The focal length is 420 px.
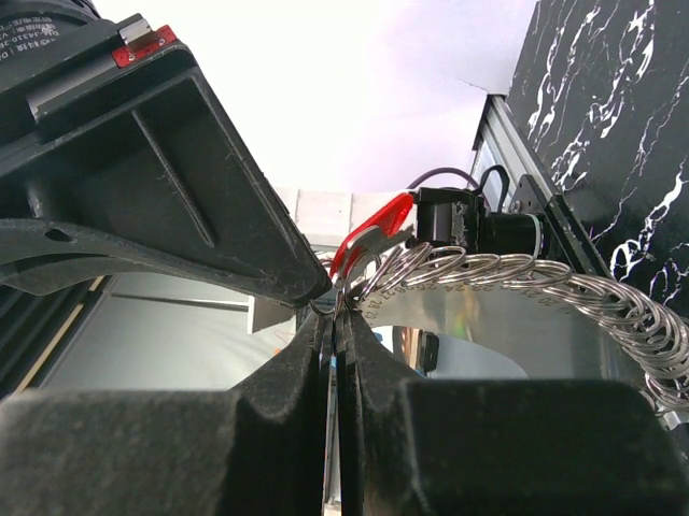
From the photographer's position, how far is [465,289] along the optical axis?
0.507ft

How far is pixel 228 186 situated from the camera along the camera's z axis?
134 millimetres

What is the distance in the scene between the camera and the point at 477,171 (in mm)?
725

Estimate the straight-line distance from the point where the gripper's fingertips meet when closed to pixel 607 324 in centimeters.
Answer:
10.4

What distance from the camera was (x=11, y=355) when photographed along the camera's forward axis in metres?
2.470

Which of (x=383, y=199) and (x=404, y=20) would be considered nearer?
(x=383, y=199)

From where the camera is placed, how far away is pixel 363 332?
0.379 feet

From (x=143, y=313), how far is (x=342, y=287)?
3.364 m

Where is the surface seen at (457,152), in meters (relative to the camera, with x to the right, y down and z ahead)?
(0.196, -0.193, 0.742)

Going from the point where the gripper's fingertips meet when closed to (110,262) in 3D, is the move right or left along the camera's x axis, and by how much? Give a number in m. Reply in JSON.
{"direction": "left", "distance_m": 0.078}

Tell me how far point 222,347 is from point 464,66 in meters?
2.668

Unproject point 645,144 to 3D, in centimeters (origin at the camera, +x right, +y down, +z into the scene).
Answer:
(22.1, -8.7, 30.8)

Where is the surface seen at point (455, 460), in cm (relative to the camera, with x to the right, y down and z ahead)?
(0.8, 1.5, 3.2)

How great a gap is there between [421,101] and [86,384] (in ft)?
9.548

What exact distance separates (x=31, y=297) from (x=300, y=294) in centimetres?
317.2

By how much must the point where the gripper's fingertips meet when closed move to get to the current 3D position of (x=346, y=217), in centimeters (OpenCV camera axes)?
(0.9, -6.1, 27.6)

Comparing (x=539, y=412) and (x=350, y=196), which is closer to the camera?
(x=539, y=412)

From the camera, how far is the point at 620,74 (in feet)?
1.133

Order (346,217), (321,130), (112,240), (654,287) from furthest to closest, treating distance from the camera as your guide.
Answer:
(321,130)
(346,217)
(654,287)
(112,240)

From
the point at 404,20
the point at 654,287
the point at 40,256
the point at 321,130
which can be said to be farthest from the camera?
the point at 321,130

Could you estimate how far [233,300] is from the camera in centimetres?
325.3

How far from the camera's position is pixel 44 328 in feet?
9.046

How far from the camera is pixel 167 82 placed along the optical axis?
13.2 cm

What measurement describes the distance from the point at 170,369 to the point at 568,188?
287.5cm

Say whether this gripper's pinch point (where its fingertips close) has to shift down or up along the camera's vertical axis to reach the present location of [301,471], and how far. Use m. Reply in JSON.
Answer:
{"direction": "down", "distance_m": 0.016}

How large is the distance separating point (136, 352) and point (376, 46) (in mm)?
2870

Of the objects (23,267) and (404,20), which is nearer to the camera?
(23,267)
